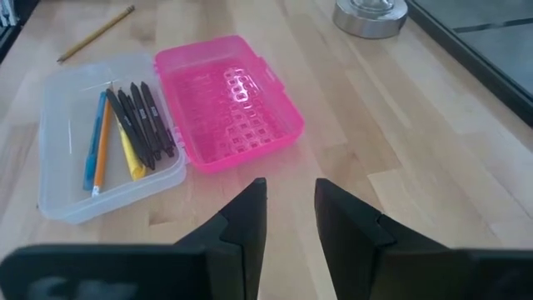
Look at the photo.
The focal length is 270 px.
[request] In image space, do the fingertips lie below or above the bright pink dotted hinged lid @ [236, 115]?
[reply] Below
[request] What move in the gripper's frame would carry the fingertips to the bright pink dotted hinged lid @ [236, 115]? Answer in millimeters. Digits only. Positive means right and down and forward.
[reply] -49, 26, 245
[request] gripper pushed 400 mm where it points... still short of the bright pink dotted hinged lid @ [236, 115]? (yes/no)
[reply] No
